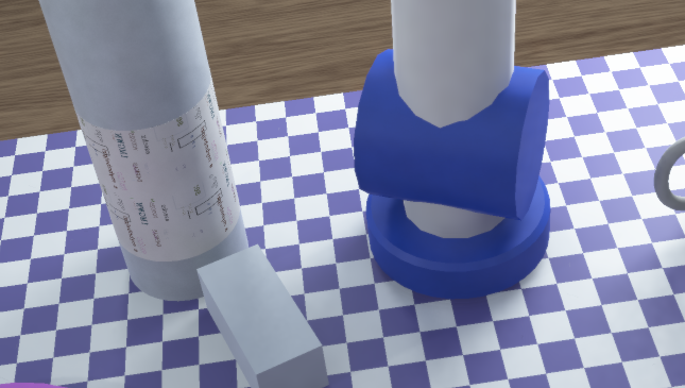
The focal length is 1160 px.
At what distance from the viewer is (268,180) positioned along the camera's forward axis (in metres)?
0.896

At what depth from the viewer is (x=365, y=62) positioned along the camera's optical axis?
7.139 feet

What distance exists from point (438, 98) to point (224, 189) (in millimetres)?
164

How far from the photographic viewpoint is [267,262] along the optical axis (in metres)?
0.776

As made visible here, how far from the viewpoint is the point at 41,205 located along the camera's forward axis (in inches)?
35.45

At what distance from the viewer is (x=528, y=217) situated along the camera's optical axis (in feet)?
2.586

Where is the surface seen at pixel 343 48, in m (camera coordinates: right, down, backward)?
(0.002, -0.278, -2.215)

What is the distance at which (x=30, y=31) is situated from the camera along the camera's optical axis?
2363mm

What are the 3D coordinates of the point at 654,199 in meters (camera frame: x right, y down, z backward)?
(0.228, 0.004, -0.838)

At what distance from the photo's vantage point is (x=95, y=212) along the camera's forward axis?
2.916 ft

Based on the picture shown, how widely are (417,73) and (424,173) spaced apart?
0.067 m

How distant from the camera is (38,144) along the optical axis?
95.6 cm

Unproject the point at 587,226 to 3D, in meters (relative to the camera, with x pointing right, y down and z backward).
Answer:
(0.176, 0.024, -0.824)

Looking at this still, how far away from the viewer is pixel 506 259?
30.16 inches

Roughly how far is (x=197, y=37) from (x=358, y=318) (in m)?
0.219

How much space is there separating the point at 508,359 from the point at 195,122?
0.821 ft
